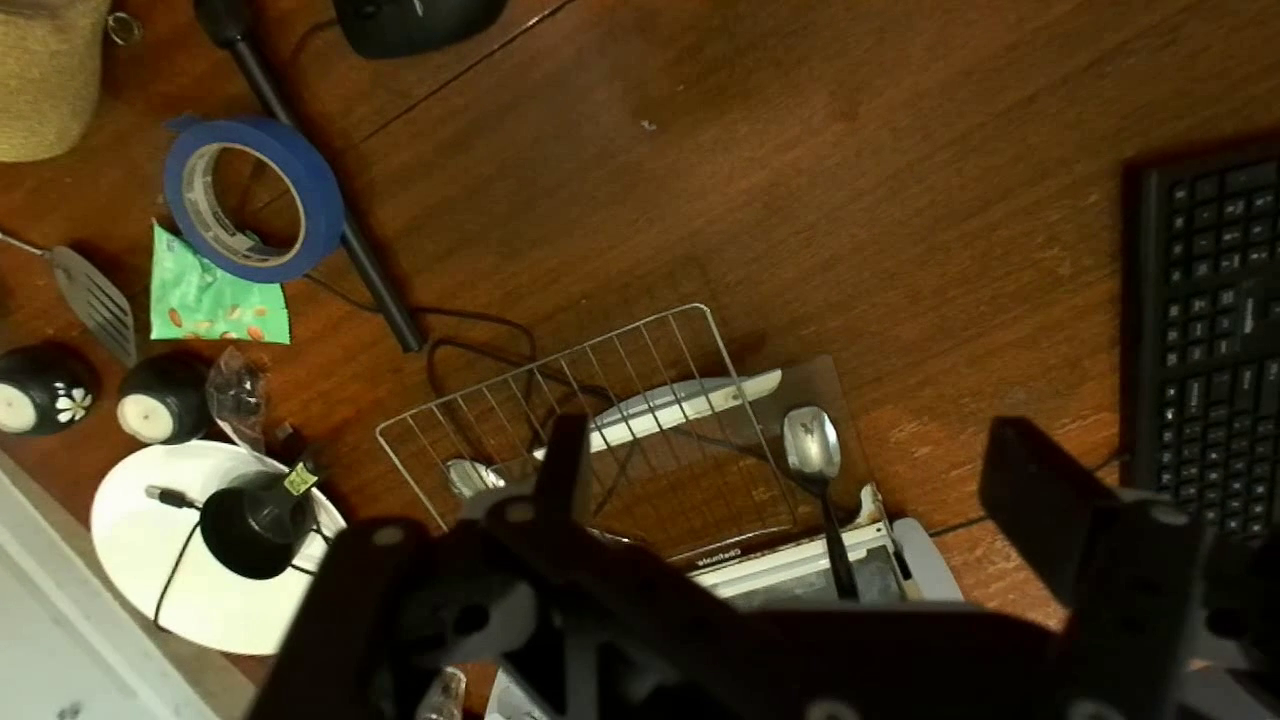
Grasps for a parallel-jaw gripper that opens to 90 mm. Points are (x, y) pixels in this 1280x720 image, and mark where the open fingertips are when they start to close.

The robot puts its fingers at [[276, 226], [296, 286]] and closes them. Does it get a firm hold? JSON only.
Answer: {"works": true}

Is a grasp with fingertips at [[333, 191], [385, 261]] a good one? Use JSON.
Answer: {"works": false, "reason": "finger_hits_object"}

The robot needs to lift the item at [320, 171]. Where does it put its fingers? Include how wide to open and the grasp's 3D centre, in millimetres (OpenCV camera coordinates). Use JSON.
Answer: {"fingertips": [[287, 217], [334, 285]], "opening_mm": 54, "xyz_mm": [-232, -77, 509]}

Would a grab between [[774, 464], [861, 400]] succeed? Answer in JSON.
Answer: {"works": true}

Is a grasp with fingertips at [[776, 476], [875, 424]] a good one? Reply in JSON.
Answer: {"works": true}

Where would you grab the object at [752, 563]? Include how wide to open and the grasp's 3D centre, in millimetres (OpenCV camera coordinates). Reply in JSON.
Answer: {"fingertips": [[787, 478], [873, 438]], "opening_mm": 73, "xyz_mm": [143, 75, 569]}

